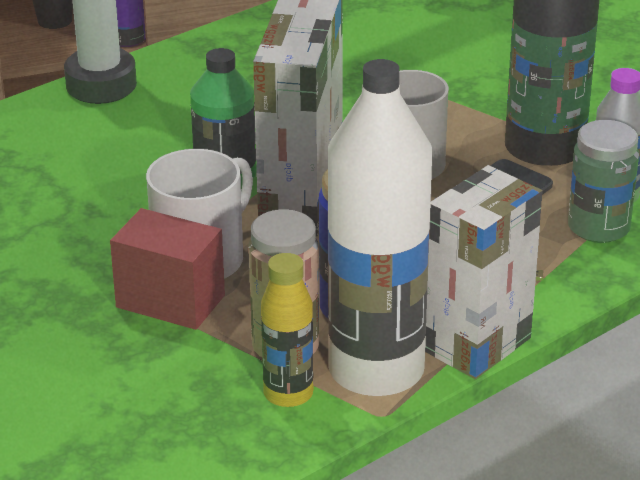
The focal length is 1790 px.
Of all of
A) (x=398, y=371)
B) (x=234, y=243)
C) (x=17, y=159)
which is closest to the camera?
(x=398, y=371)

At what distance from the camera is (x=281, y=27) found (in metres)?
1.761

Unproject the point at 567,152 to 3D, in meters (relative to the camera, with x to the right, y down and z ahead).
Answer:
(0.264, -0.093, 1.914)

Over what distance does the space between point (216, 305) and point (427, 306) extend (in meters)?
0.217

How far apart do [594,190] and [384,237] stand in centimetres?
33.5

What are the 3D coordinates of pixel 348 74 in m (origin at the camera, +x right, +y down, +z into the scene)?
(0.033, -0.192, 2.082)

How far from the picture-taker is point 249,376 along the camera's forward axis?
163.1 cm

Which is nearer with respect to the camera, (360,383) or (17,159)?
(360,383)

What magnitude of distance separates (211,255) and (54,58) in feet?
4.990

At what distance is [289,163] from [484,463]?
3.491ft

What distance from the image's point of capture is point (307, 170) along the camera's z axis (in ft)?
5.799

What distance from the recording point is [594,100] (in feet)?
6.662

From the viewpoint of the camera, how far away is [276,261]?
5.035ft

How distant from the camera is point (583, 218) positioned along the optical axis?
5.857 ft

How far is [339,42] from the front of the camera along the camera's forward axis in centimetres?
184.1

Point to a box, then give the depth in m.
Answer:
(297, 103), 1.725 m

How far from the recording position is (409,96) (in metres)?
1.916

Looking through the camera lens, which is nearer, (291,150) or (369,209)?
(369,209)
